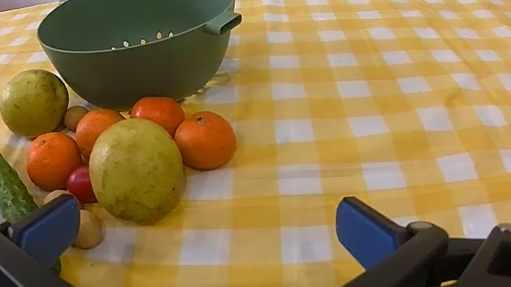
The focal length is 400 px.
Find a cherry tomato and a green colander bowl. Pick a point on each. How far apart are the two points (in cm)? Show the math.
Cherry tomato: pixel (81, 184), depth ≈ 26.5 cm
Green colander bowl: pixel (136, 71), depth ≈ 30.6 cm
Gap in the image plane ≈ 8.7 cm
Depth gap = 30.6 - 26.5 = 4.1 cm
Straight-line distance = sqrt(gap in the image plane^2 + depth gap^2) = sqrt(8.7^2 + 4.1^2) = 9.6 cm
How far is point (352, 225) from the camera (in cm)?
11.9
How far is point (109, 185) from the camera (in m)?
0.231
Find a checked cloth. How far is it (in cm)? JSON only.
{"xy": [428, 119], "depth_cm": 30.2}
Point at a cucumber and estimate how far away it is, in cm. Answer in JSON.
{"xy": [0, 185], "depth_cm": 24.6}
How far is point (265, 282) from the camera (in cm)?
21.0
